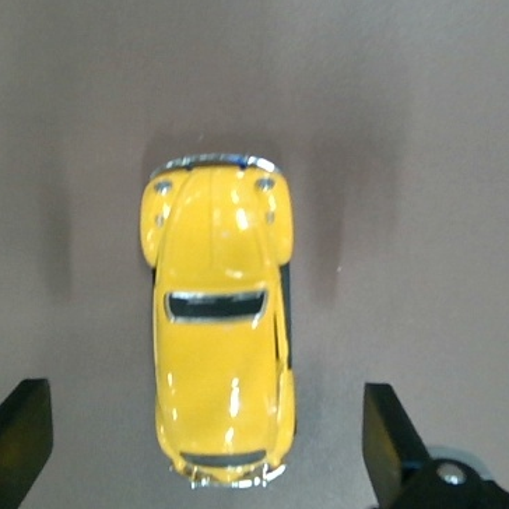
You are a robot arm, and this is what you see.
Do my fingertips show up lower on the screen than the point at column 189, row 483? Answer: no
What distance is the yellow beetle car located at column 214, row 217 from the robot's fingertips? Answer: 5.6 cm
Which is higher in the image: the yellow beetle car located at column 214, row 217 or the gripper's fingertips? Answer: the yellow beetle car located at column 214, row 217
